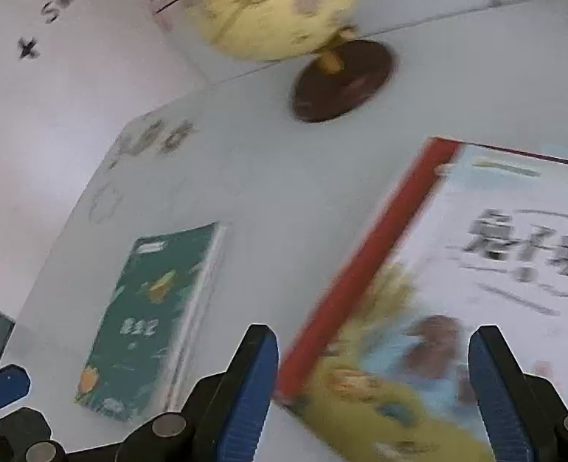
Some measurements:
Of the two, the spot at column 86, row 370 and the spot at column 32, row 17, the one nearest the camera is the spot at column 86, row 370.
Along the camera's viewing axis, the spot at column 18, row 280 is 150.6 cm out.
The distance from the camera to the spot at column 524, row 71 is 36.2 cm.
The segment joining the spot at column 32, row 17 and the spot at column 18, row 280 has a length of 99.9 cm.
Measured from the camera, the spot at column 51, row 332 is 62.1 cm away.
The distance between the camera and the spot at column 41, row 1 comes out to 148.4 cm.
